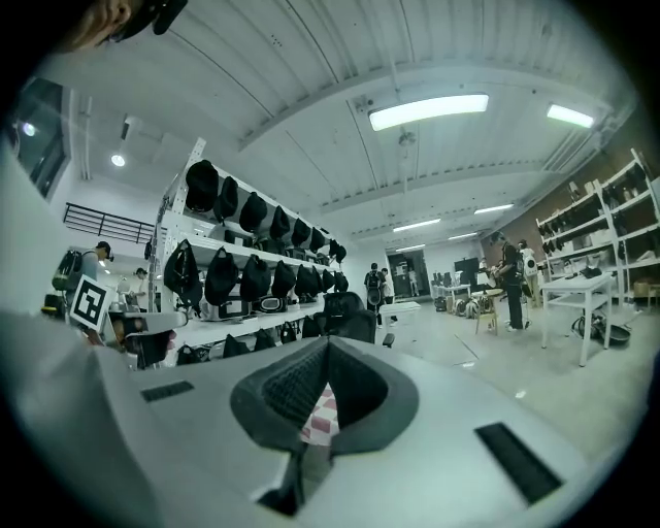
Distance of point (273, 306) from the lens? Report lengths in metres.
1.22 metres or so.

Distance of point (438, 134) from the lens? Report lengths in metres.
1.40 metres or so.

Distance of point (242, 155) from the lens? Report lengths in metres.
1.48 metres or so.

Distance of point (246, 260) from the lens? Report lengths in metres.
0.87 metres or so.

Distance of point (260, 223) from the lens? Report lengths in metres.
0.89 metres or so.

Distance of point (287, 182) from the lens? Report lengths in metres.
2.24 metres or so.

